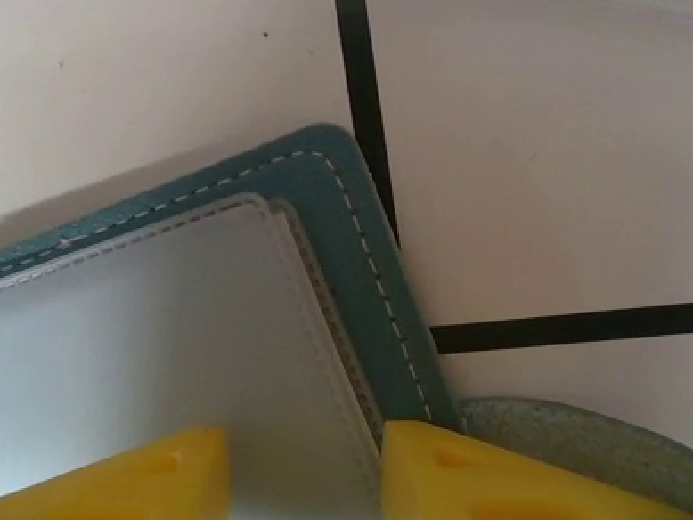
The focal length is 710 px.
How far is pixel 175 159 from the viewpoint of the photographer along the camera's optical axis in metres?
0.096

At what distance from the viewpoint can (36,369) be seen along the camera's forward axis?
4.01 inches

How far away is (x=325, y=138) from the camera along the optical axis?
9.2cm

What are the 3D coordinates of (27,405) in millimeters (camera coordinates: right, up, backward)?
(-47, -22, -103)

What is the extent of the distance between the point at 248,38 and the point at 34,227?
0.140ft

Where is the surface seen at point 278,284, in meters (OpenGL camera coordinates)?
(-0.009, -0.003, -0.096)

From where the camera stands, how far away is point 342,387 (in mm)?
99

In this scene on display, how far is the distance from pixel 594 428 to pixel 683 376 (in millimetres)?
13

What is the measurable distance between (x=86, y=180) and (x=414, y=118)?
0.155 ft

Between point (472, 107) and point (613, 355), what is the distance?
0.122ft

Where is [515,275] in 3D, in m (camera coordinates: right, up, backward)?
(0.022, -0.002, -0.095)

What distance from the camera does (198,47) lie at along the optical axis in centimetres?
9.3

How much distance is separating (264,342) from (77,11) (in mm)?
53

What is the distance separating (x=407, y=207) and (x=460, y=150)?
1.0cm

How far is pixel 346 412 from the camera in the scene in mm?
99

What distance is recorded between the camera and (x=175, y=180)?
9.6cm

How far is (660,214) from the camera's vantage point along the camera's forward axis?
3.59 inches

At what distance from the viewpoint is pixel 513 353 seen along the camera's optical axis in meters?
0.097
